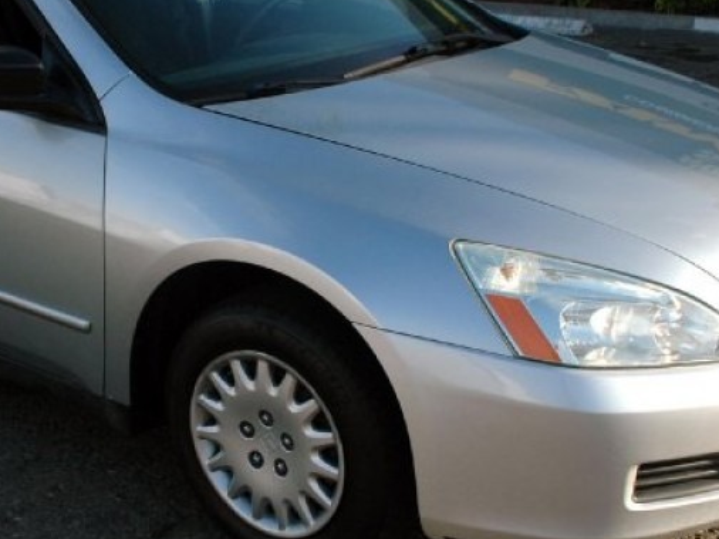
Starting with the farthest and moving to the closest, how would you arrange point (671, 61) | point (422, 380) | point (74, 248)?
point (671, 61)
point (74, 248)
point (422, 380)

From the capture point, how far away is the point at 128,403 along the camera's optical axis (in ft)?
12.1

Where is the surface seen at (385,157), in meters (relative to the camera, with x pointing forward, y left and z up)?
(3.33, -0.06, 0.26)

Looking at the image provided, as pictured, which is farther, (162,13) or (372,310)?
(162,13)

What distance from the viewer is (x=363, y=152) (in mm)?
3347

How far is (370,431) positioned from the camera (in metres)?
3.18

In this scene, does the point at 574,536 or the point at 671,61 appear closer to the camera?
the point at 574,536

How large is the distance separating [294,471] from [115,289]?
2.15 feet

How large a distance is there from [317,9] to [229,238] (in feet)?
3.81

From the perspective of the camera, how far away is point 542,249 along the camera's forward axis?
3.09 metres

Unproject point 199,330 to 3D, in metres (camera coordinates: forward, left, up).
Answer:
(3.43, 0.39, -0.15)

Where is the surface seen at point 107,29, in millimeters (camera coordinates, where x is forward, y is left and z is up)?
(3730, 676, 645)

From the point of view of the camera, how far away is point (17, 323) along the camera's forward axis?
3.83m

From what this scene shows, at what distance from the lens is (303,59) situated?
3.95 metres

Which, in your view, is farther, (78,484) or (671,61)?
(671,61)

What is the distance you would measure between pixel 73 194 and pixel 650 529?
5.33 ft

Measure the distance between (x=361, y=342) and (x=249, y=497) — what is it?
0.59 meters

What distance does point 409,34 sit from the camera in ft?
14.0

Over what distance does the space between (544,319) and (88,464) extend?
65.2 inches

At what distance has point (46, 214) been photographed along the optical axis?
3642 mm

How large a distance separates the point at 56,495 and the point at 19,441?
373 mm

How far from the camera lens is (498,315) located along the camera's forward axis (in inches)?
119

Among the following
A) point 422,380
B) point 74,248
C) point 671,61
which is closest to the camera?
point 422,380
